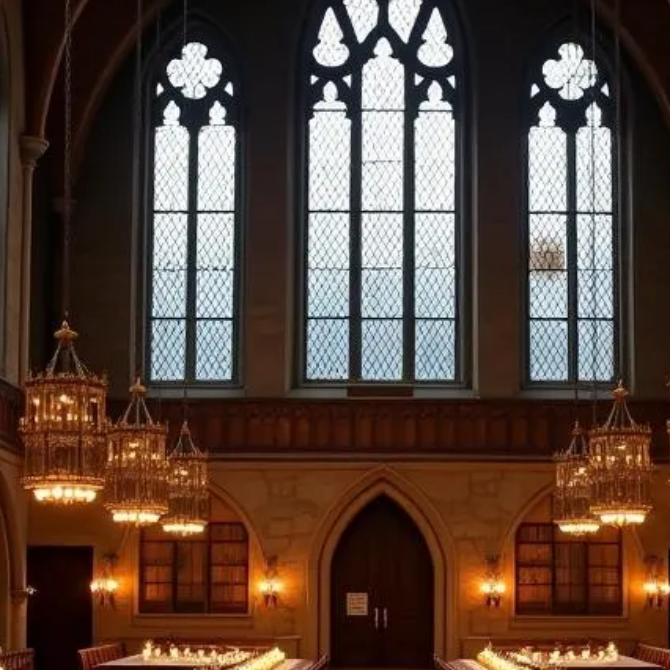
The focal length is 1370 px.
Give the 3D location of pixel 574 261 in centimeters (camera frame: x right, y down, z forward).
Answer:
(462, -138, 2671)

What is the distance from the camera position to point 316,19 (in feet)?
90.0

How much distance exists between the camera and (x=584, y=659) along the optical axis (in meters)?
20.3

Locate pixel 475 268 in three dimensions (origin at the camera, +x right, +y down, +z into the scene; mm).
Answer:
(2671, -1236, 26313)

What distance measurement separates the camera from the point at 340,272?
2689cm

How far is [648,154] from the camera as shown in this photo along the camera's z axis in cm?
2681

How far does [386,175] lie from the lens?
2720cm

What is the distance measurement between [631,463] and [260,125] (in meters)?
13.5

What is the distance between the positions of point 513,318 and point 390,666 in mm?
7046

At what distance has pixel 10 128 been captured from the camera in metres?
24.1

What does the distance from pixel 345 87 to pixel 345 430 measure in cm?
675

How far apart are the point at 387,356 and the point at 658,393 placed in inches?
204

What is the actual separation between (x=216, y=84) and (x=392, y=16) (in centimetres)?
366

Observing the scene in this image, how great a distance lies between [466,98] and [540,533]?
8513mm

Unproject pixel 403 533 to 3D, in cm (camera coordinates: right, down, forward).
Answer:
(133, 385, 2638)

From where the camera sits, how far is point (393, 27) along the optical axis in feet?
90.5

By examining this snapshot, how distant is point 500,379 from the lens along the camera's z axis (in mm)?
25842

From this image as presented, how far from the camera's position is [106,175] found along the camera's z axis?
26969 mm
